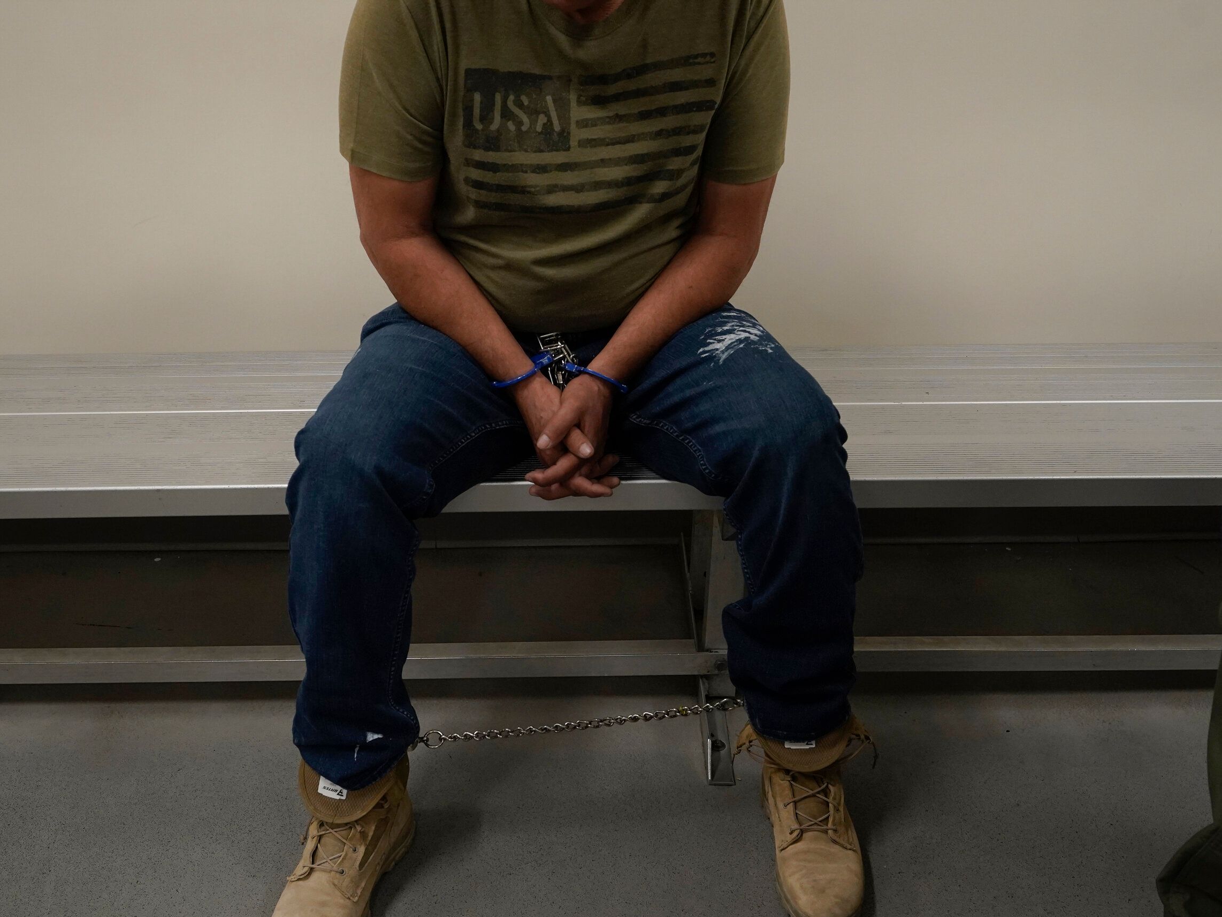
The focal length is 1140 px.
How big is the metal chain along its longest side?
My estimate is 1.4 ft.
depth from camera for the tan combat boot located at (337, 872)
It's about 3.9 ft away.
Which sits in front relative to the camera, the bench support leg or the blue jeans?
That would be the blue jeans.
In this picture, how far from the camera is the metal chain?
It's roughly 4.6 ft from the lens.
